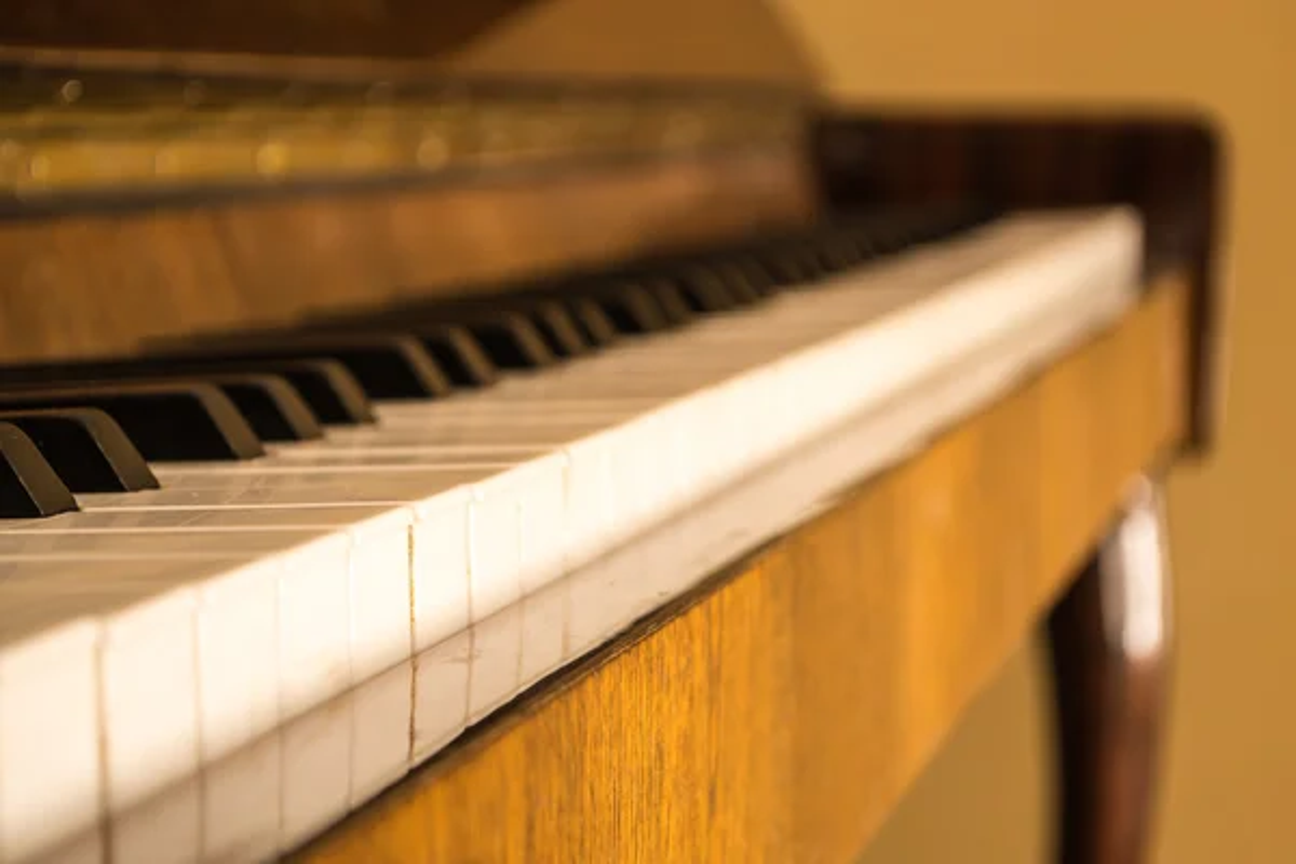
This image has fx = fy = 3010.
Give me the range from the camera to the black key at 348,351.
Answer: 93.7 cm
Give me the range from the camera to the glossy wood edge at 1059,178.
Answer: 171.9 cm
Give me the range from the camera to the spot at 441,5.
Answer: 125.7 cm
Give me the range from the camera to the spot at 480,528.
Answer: 78.5 cm
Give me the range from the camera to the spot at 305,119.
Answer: 114.9 cm
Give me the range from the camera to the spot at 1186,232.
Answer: 165.9 cm
